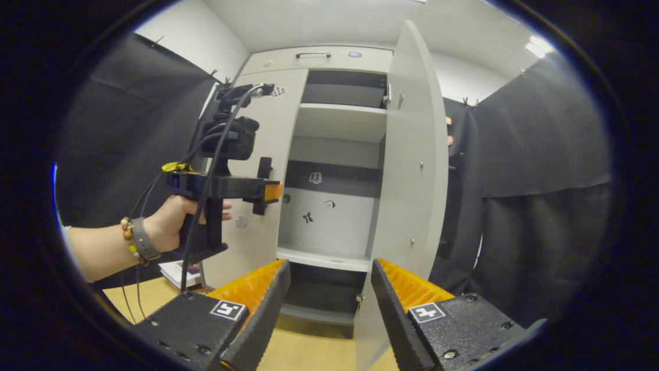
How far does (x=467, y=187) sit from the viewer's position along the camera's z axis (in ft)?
2.791

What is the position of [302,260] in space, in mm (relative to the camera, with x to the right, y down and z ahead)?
(-68, 214, 431)

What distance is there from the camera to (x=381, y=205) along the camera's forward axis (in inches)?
15.98

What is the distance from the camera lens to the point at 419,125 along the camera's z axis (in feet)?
0.708

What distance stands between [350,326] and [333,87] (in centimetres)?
92.3

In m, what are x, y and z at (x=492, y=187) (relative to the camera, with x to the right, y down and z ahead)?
(0.886, 0.004, 0.731)

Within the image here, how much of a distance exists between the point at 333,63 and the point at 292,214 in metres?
0.651

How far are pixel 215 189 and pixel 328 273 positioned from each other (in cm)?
63.9

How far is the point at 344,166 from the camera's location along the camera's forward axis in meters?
0.730

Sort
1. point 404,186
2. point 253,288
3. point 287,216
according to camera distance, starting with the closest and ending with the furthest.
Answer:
point 253,288
point 404,186
point 287,216

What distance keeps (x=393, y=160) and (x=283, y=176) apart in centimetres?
25.0

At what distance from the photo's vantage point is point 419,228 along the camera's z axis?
0.599 feet

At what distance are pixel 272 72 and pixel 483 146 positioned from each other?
1160 mm

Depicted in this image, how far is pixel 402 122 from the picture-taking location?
0.985ft

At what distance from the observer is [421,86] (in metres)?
0.197

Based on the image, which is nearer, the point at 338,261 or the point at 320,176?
the point at 338,261

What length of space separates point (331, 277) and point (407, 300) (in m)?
0.662

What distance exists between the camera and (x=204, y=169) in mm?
443

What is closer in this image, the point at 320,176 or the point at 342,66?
the point at 342,66

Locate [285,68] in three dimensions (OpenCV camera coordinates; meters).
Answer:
(-0.140, -0.416, 0.467)

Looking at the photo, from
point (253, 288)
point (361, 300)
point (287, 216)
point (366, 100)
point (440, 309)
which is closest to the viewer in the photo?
point (440, 309)

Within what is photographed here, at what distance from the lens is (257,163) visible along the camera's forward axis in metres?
0.437

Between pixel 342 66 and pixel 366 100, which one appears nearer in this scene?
pixel 342 66
